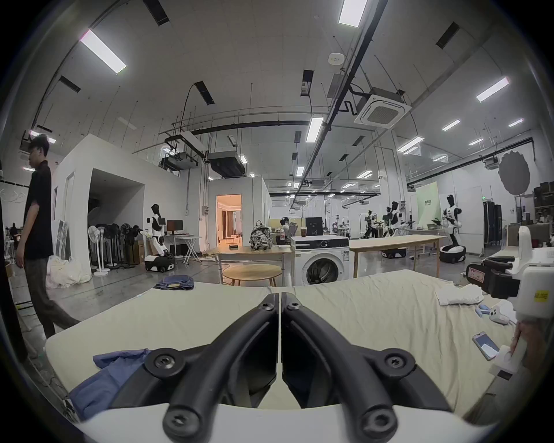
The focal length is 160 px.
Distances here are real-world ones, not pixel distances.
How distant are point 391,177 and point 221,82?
7.413 m

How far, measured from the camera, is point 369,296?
0.796 metres

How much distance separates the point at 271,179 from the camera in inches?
353.44

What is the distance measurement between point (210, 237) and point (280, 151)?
5688 millimetres

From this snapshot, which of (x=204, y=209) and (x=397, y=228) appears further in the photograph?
(x=204, y=209)

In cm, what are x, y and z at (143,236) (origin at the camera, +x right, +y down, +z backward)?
(-408.1, 45.3, -393.1)

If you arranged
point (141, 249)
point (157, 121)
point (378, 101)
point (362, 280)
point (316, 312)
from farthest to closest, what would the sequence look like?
1. point (157, 121)
2. point (141, 249)
3. point (378, 101)
4. point (362, 280)
5. point (316, 312)

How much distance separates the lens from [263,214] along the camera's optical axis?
710.5 centimetres

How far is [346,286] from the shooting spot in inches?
39.79

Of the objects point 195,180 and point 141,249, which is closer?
point 141,249

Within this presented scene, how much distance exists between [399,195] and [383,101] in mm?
4902

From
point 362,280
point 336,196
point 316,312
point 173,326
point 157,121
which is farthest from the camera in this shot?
point 336,196

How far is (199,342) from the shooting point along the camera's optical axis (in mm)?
454

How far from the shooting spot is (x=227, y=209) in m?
7.073

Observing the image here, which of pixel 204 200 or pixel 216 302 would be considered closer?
pixel 216 302

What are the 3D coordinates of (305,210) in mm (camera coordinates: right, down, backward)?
(1520, -638, -8622)

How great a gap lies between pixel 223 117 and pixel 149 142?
391.7 cm

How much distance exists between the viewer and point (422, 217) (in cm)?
407.1

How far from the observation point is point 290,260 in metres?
1.792

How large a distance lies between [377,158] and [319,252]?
7149 millimetres

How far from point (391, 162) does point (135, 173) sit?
9633mm

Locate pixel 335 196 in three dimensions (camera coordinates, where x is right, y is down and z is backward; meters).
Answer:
(3.070, -1.353, -8.290)

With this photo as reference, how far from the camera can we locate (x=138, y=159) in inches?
140.46
